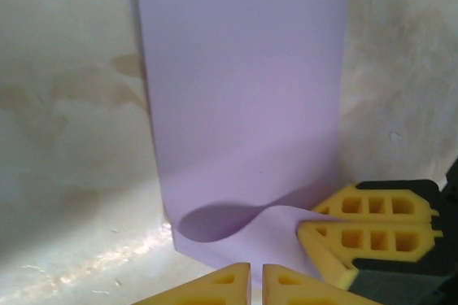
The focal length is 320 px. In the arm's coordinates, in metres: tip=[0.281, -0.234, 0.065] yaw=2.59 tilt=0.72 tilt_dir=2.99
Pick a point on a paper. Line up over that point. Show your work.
Paper: at (243, 103)
Going straight down, the gripper lands at: (180, 226)
Gap right in the image: about 0.032 m
Gap up in the image: about 0.050 m
Image right, in the arm's axes = (cos(yaw), sin(yaw)) = (cos(2.59), sin(2.59)) = (-0.852, 0.524)
Image up, in the arm's axes = (-sin(yaw), cos(yaw)) = (-0.524, -0.852)
Move = gap right * image right + gap up * image up = 0.032 * (-0.852, 0.524) + 0.050 * (-0.524, -0.852) = (-0.053, -0.026) m
New position = tip + move = (0.281, -0.234) + (-0.053, -0.026) = (0.228, -0.260) m
Distance to move = sqrt((-0.053)^2 + (-0.026)^2) = 0.059 m
Lined up already (within 0.02 m)? 0.059 >= 0.02, so no
